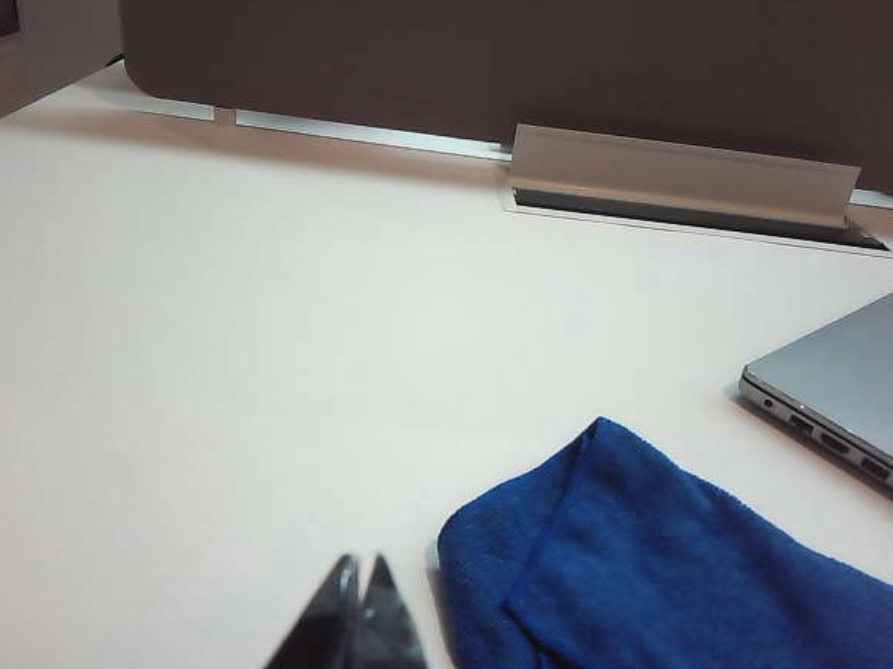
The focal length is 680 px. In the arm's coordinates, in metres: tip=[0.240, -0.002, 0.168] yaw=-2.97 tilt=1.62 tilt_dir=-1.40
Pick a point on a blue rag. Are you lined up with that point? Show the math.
Blue rag: pixel (604, 559)
Going straight down, the gripper lands: below the picture
Error right in the picture ≈ 0.095 m
Error up in the picture ≈ 0.143 m
Picture right, in the arm's axes = (cos(yaw), sin(yaw)) = (cos(-2.97), sin(-2.97)) = (-0.985, -0.171)
Picture up, in the arm's axes = (-sin(yaw), cos(yaw)) = (0.171, -0.985)
Move = error right × picture right + error up × picture up = 0.095 × (-0.985, -0.171) + 0.143 × (0.171, -0.985) = (-0.069, -0.157) m
New position = tip + move = (0.240, -0.002) + (-0.069, -0.157) = (0.171, -0.159) m
Distance to move = √((-0.069)² + (-0.157)²) = 0.171 m
Lined up (within 0.02 m)? 0.171 ≥ 0.02, so no
